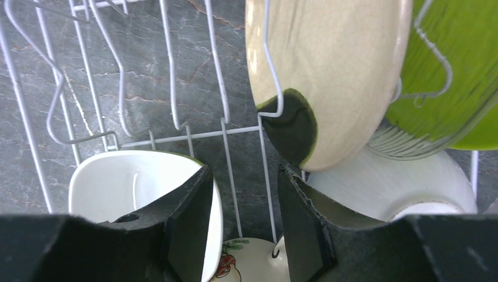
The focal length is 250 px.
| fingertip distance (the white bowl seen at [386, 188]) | 8.6 centimeters |
